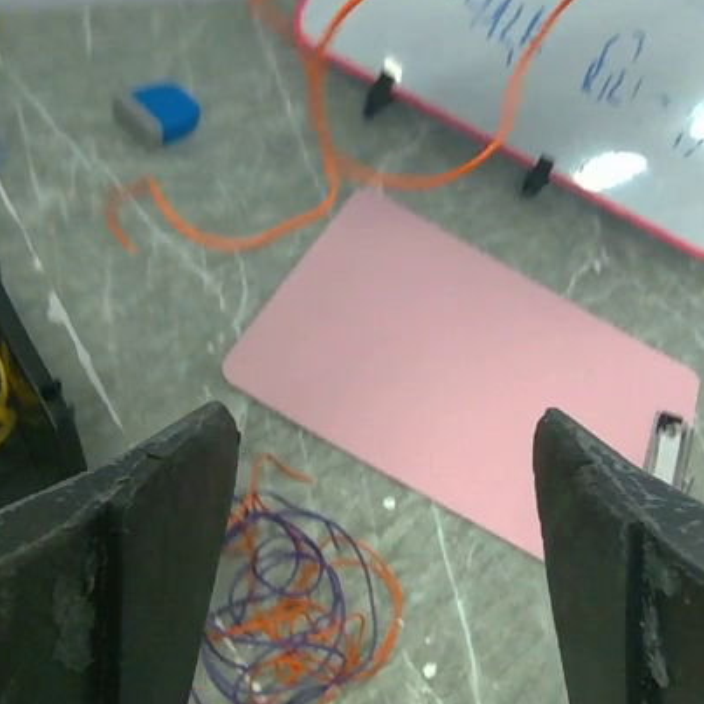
Which is it in the photo: is the blue eraser to the left or to the right of the pink clipboard @ (413, 352)? Format: JSON
Answer: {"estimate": "left"}
Is the blue eraser broader than 7.7cm? Format: JSON
Answer: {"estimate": false}
Picture-wise, is the blue eraser up or down from the pink clipboard @ (413, 352)? Format: JSON
Answer: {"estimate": "up"}
